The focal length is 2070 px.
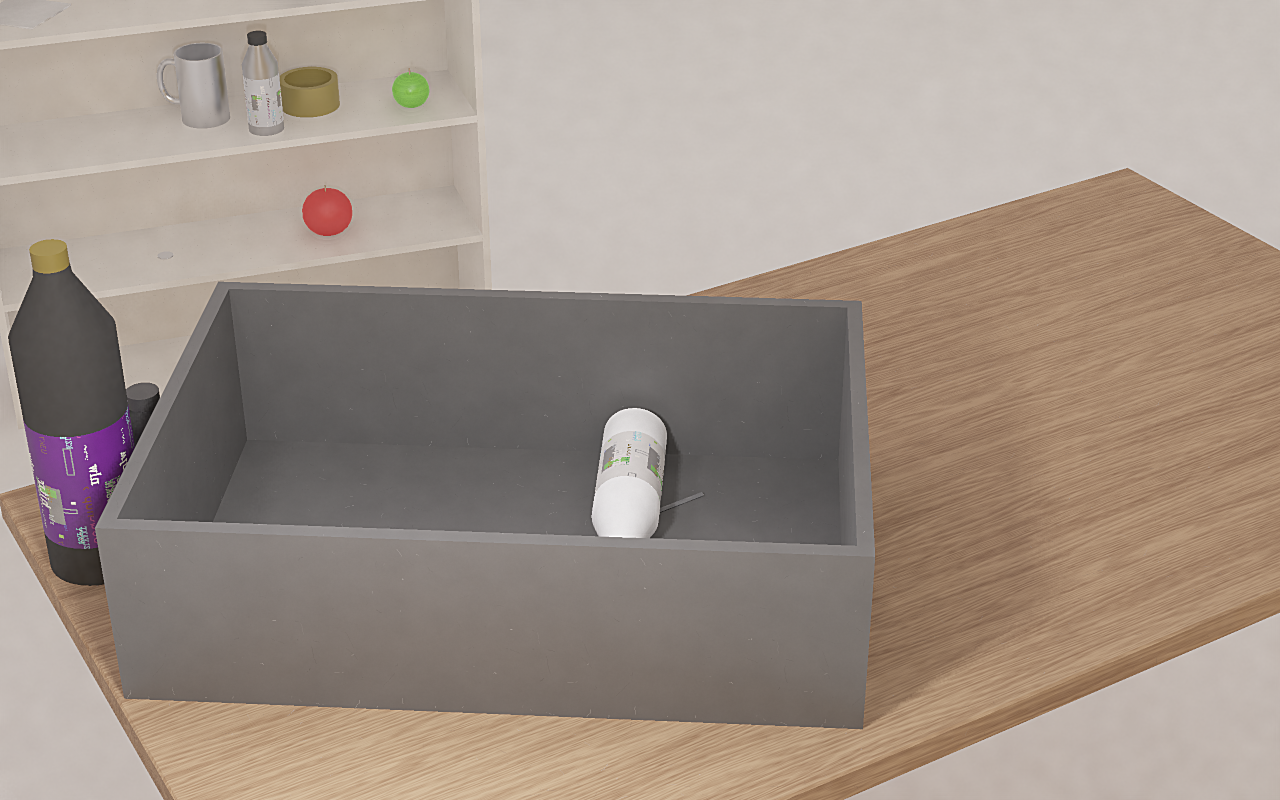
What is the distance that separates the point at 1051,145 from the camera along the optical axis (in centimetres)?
426.9

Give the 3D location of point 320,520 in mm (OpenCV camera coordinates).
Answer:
(-293, 110, 1899)

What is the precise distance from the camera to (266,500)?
1.93 m

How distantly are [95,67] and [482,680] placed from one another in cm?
194.9

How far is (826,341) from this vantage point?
1915mm

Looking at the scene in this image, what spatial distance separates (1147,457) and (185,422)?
2.965 ft

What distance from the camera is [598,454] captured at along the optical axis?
199.2cm

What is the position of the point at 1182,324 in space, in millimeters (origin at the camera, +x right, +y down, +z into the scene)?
(579, -81, 2211)

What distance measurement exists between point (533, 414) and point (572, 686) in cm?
39.4

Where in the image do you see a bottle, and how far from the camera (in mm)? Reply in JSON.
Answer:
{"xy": [630, 475], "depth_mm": 1853}

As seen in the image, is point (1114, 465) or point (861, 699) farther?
point (1114, 465)

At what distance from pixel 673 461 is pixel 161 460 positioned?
1.642 feet

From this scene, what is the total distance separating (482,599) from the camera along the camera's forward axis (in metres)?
1.61

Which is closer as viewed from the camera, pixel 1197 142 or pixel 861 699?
pixel 861 699

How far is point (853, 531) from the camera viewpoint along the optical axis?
1.64m

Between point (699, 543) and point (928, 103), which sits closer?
point (699, 543)

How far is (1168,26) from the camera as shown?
4.83 m

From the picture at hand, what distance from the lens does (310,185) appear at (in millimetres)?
3512
